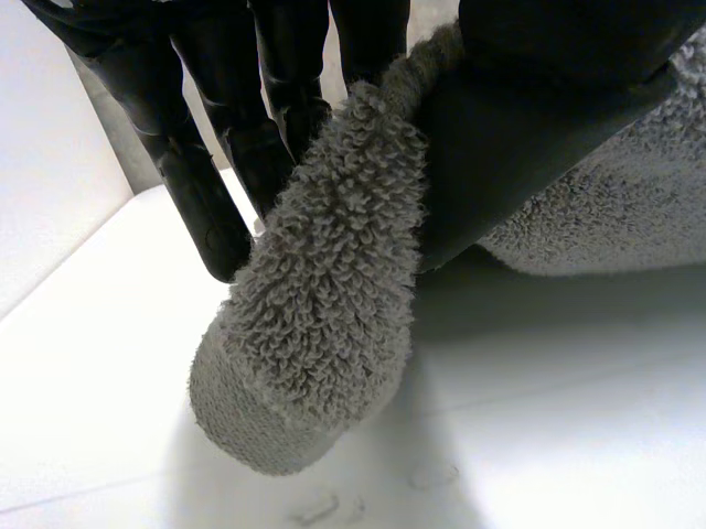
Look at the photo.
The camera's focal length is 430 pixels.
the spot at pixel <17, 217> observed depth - 40 cm
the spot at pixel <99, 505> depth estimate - 17 cm
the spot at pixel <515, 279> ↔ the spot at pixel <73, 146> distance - 53 cm
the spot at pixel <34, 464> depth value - 19 cm
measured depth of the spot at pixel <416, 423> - 17 cm
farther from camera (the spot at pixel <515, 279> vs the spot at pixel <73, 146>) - the spot at pixel <73, 146>
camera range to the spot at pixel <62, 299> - 35 cm
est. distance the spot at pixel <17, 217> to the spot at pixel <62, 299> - 11 cm
